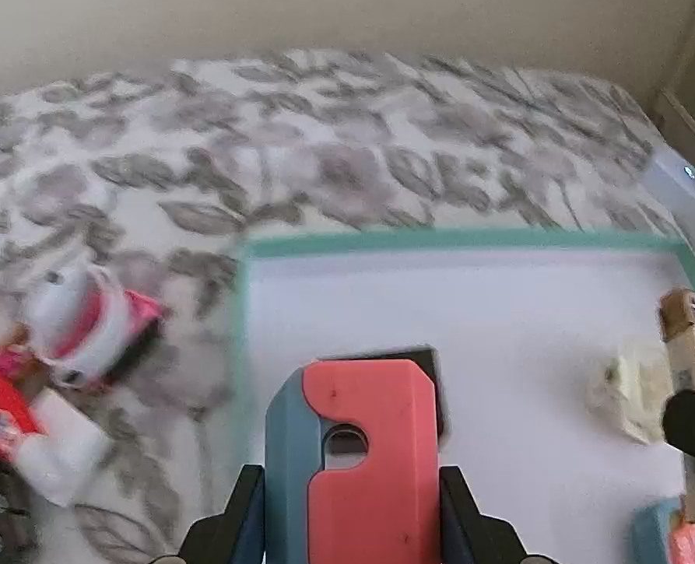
point 673,455 camera range (inches):
8.2
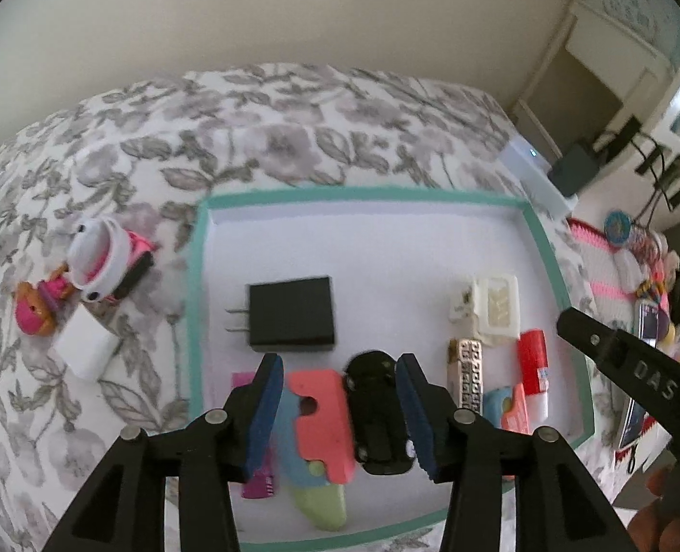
point 191,200 camera range (inches):
8.7
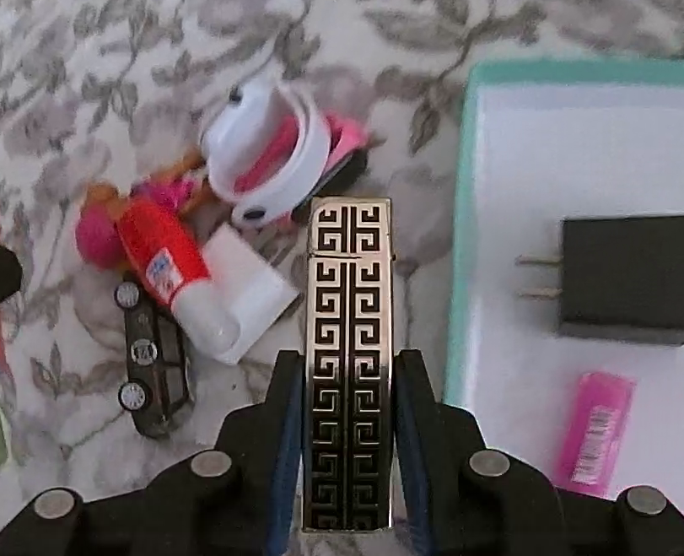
point 156,159 camera range (inches):
10.7
